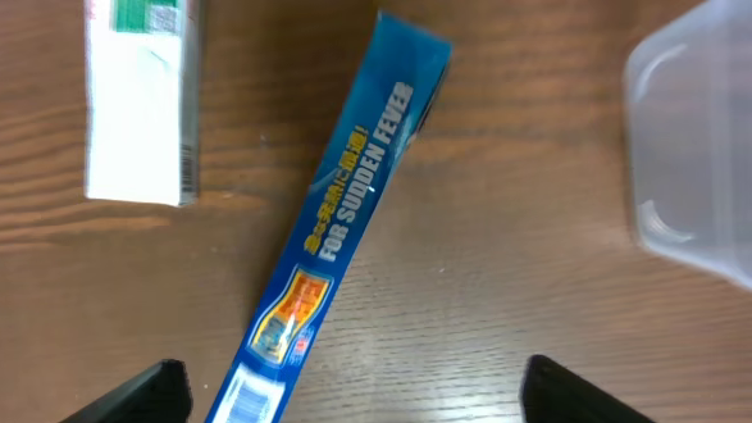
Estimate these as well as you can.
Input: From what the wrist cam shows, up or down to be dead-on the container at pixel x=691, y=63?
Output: Up
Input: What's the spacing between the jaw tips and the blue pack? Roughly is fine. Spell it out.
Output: Ninety-one millimetres
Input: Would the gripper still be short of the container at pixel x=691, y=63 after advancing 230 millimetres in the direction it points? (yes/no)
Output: No
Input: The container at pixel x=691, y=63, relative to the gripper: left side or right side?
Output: Right
